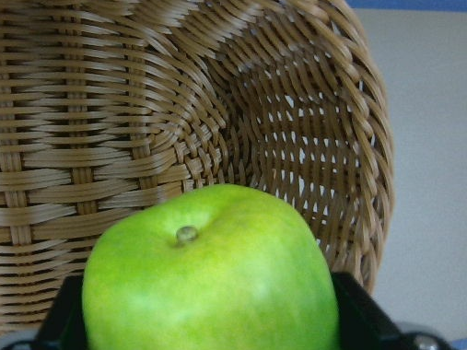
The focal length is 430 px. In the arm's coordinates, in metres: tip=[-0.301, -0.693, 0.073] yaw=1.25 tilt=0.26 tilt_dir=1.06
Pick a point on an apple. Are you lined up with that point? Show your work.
Apple: pixel (218, 270)
Spot straight below the gripper: (164, 223)
Offset right in the picture ≈ -0.008 m, after correcting for the viewing angle (in raw pixels, the point is right of the landing spot)
Offset up in the picture ≈ 0.026 m, after correcting for the viewing angle (in raw pixels, the point is below the landing spot)
Picture right, in the arm's axes = (cos(yaw), sin(yaw)) = (cos(1.25), sin(1.25)) = (0.315, 0.949)
Picture up, in the arm's axes = (-sin(yaw), cos(yaw)) = (-0.949, 0.315)
Move = offset right · picture right + offset up · picture up = -0.008 · (0.315, 0.949) + 0.026 · (-0.949, 0.315) = (-0.027, 0.001) m
New position = tip + move = (-0.301, -0.693) + (-0.027, 0.001) = (-0.328, -0.692) m
Distance to move = √((-0.027)² + 0.001²) = 0.027 m
Lined up (within 0.02 m)? 0.027 ≥ 0.02, so no
